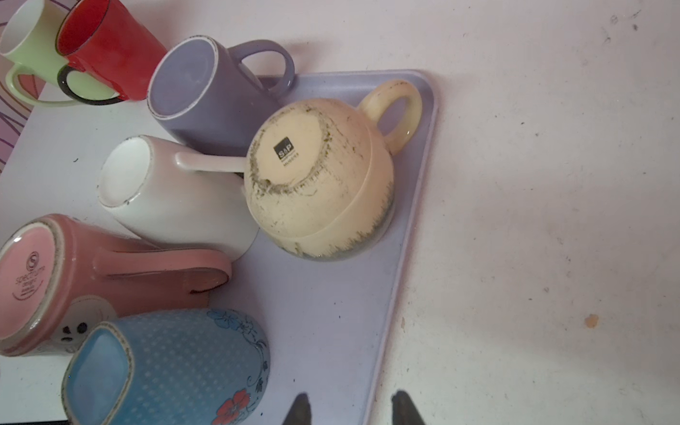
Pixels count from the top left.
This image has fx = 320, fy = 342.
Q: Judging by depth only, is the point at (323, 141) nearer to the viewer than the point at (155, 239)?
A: Yes.
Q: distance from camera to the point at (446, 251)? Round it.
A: 0.23 metres.
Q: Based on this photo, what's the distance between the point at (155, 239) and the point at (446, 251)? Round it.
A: 0.21 metres.
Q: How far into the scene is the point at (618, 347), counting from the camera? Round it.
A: 0.17 metres.
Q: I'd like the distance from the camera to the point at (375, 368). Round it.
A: 0.21 metres.
